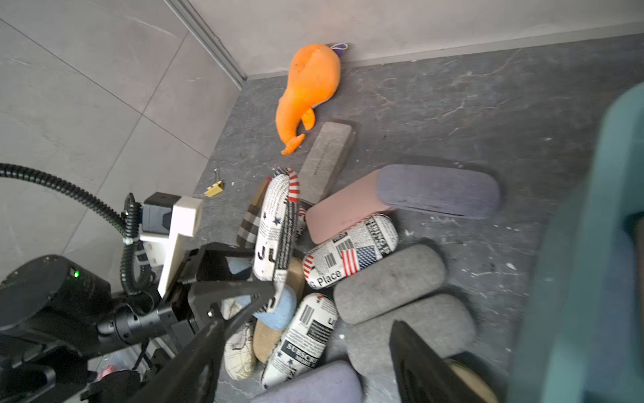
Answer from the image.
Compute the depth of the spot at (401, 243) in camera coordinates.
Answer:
In camera coordinates, the spot at (401, 243) has a depth of 35.2 cm.
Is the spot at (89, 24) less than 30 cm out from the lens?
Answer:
no
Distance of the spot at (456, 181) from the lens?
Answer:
The estimated depth of the spot at (456, 181) from the camera is 31.0 cm.
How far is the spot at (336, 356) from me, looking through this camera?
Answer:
In this image, the depth of the spot at (336, 356) is roughly 34.0 cm.
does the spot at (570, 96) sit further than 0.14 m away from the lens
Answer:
yes
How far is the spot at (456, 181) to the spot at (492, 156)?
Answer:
Measured point to point, the spot at (456, 181) and the spot at (492, 156) are 8.6 cm apart.
